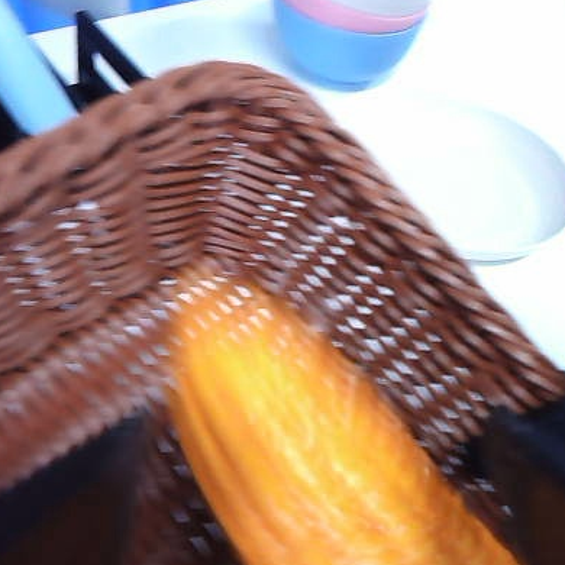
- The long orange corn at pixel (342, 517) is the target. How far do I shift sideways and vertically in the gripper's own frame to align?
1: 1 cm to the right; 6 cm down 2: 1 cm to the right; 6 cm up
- 1: 1 cm to the right; 6 cm down
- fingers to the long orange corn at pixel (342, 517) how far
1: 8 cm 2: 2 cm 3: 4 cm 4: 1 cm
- 1: 8 cm
